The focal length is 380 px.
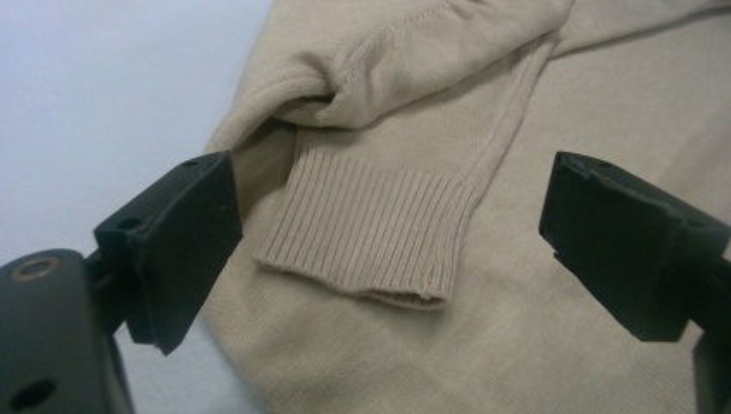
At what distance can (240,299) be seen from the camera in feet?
0.480

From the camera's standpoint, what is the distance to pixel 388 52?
0.659 ft

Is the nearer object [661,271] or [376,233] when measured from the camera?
[661,271]

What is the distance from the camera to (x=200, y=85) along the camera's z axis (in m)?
0.216

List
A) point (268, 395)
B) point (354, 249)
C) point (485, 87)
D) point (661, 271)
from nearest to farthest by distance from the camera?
point (661, 271) < point (268, 395) < point (354, 249) < point (485, 87)

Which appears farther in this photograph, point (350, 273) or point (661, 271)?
point (350, 273)

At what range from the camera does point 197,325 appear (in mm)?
141

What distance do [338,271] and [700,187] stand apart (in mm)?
186

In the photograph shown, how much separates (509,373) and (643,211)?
8.7cm

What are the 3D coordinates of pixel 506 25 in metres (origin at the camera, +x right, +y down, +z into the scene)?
(0.083, -0.108, 0.220)

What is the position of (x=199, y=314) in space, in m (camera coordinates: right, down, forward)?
(-0.064, 0.041, 0.143)

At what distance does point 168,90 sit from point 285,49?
71 millimetres

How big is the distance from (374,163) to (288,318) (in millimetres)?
81

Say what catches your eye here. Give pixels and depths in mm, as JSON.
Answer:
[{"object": "ribbed cuff", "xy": [371, 233], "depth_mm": 161}]

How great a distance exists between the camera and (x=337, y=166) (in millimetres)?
176

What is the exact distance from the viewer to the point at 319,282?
0.486ft

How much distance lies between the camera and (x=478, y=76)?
215mm

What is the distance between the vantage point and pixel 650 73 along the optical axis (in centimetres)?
23.4
